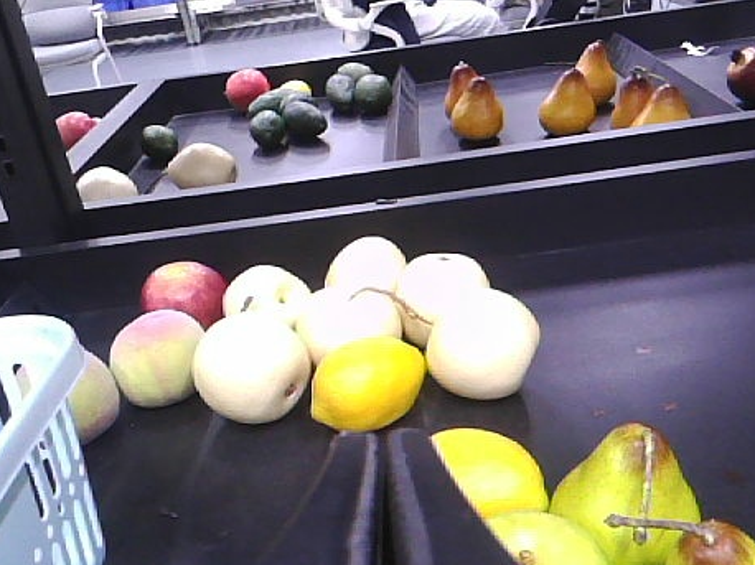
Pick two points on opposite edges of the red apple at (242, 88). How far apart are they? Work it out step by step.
Physical size ~ 7.9 cm
Edge pixels: (229, 101), (261, 72)
Apparent size = sqrt((261 - 229)**2 + (101 - 72)**2) = 43 px
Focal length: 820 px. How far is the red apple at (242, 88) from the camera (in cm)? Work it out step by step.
Depth = focal length * physical size / apparent size = 820 * 7.9 / 43 = 150.7 cm
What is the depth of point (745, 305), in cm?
67.6
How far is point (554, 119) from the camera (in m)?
1.128
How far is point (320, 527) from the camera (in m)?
0.088
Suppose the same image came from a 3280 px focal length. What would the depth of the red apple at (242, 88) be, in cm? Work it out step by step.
Depth = focal length * physical size / apparent size = 3280 * 7.9 / 43 = 602.6 cm
